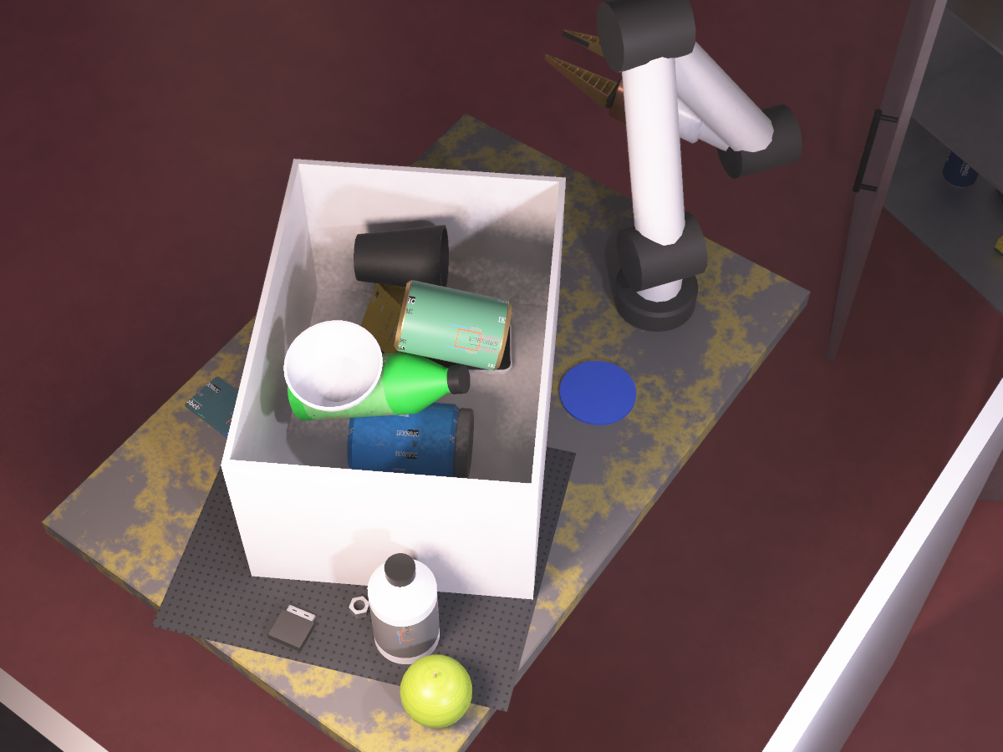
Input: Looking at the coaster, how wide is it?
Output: Close to 0.09m.
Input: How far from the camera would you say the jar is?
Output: Looks like 1.59m.
